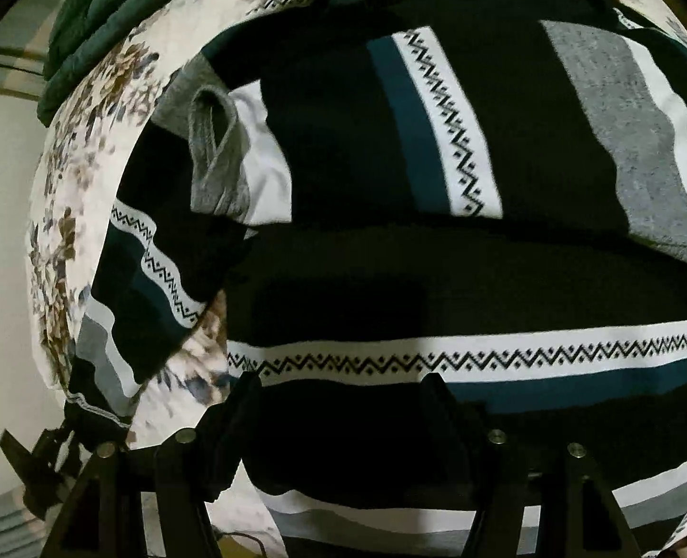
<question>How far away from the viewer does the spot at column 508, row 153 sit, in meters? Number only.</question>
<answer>0.112</answer>
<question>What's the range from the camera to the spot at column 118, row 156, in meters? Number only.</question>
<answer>0.274</answer>
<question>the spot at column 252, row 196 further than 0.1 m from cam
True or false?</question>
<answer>true</answer>
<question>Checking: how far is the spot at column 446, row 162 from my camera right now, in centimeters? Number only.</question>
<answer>12.2</answer>
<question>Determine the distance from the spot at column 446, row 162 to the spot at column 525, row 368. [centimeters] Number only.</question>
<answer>10.6</answer>
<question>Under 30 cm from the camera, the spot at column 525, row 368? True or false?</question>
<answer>true</answer>
